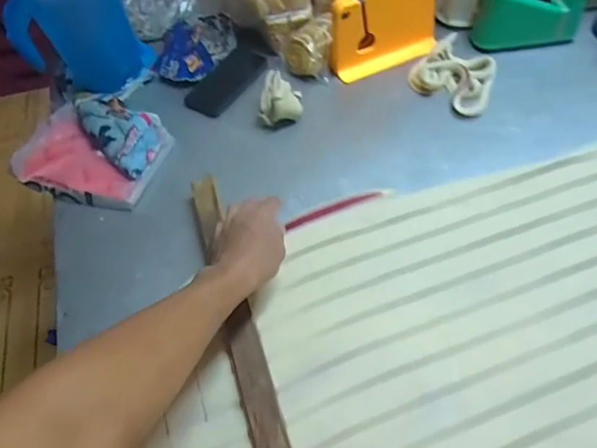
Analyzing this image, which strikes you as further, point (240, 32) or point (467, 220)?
point (240, 32)

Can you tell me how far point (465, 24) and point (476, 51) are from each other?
0.082 m

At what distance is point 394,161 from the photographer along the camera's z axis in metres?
0.718

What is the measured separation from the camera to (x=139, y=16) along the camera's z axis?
0.908 m

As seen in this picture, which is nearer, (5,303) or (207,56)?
(207,56)

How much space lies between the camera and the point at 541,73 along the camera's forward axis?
0.778 m

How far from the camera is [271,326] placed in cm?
55.5

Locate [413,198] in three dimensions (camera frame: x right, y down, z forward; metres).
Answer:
(0.175, -0.039, 0.653)

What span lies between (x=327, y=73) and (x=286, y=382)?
0.560 m

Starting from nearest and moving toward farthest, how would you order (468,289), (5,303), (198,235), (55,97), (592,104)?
1. (468,289)
2. (198,235)
3. (592,104)
4. (55,97)
5. (5,303)

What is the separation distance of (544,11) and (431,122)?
0.999ft

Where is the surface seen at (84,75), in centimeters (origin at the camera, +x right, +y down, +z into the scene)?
(-37.4, -26.2, 79.7)

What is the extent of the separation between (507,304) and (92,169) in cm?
63.9

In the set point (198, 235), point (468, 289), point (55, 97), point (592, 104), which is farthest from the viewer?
point (55, 97)

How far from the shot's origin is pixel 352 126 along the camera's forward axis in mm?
760

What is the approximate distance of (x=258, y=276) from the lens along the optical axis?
0.485 m

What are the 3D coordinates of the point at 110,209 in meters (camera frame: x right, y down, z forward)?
(-0.285, -0.022, 0.688)

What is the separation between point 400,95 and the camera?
2.530ft

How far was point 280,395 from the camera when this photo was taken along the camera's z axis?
51.2 cm

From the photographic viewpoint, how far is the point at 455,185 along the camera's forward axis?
65.8 cm

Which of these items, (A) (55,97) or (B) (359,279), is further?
(A) (55,97)

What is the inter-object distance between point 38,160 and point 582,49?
992 mm

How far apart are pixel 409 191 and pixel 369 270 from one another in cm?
15.8
